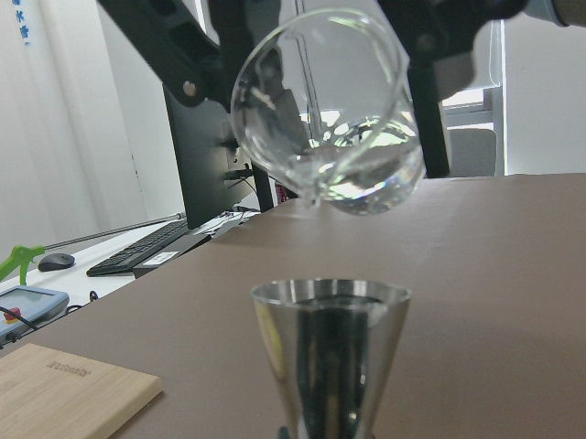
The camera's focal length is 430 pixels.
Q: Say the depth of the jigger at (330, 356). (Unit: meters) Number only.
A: 0.104
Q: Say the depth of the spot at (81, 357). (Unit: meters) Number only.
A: 0.497
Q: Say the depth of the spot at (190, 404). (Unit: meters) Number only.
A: 0.412
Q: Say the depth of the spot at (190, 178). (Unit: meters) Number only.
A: 0.946
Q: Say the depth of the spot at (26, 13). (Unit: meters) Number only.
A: 2.172
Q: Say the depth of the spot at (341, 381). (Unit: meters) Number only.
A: 0.104
